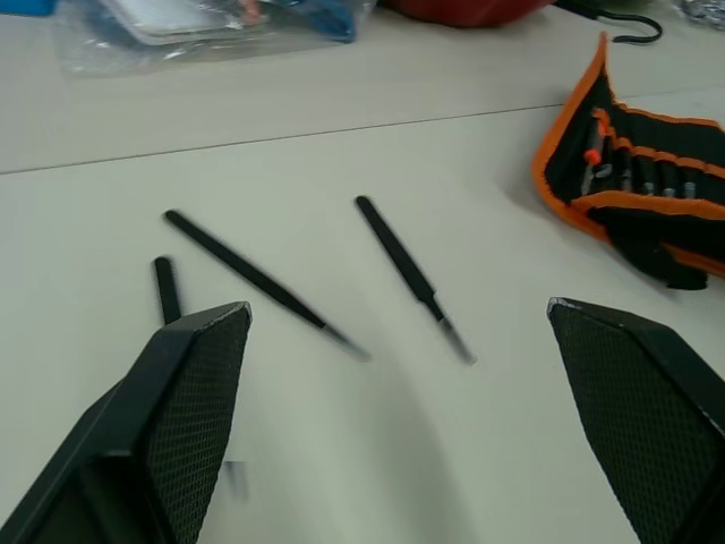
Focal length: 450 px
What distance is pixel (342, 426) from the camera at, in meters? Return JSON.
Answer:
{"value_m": 0.161}
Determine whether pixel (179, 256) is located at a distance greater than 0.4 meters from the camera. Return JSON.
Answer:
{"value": false}
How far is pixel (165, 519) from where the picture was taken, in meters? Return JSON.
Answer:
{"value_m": 0.060}
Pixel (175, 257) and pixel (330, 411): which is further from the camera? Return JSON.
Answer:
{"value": "pixel (175, 257)"}
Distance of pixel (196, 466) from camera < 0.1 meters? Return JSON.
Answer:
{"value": true}
